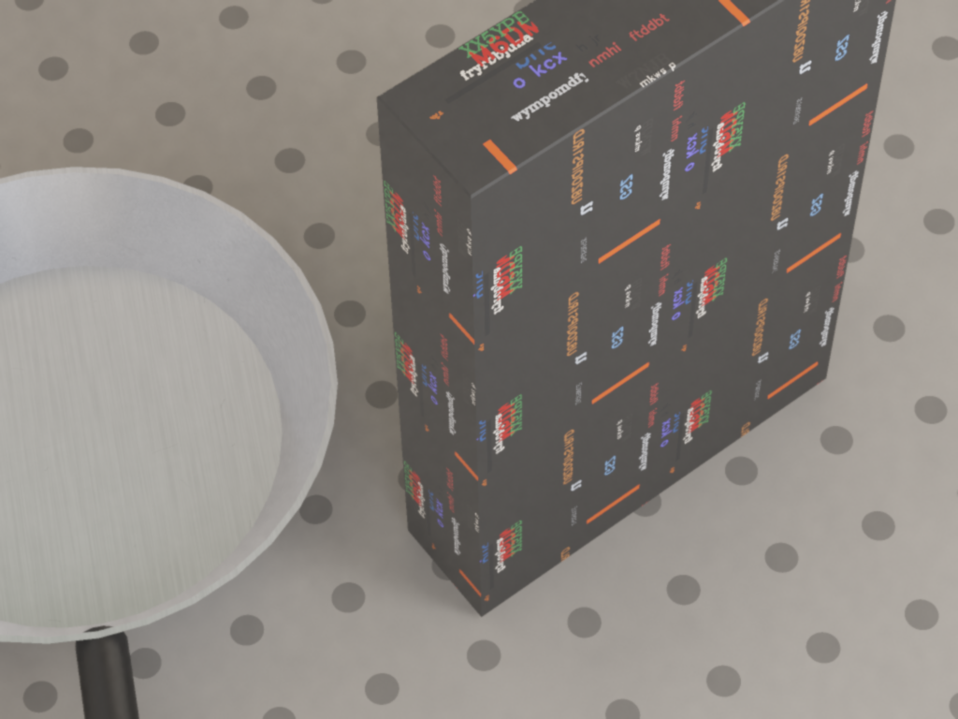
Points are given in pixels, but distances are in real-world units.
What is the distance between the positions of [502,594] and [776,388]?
153 millimetres

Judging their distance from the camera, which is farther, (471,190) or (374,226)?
(374,226)

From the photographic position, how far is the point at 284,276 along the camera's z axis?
1.242 m

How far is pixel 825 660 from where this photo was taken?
3.884 ft

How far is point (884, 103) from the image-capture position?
133.6cm

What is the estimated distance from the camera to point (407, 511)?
47.31 inches

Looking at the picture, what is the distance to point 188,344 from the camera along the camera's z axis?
1.265 m

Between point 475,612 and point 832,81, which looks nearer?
point 832,81

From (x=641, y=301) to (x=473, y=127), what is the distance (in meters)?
0.156

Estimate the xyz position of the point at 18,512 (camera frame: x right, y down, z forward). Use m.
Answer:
(-0.203, 0.067, 1.221)

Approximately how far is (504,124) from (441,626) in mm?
321

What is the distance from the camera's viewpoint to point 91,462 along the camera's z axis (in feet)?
4.048

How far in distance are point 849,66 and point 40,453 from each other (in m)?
0.417

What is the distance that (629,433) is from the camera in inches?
45.48

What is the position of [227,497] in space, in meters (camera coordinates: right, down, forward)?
(-0.111, 0.061, 1.224)

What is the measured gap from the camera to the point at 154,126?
1334 mm

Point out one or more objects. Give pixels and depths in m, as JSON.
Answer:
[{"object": "box", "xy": [613, 256], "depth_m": 1.026}]
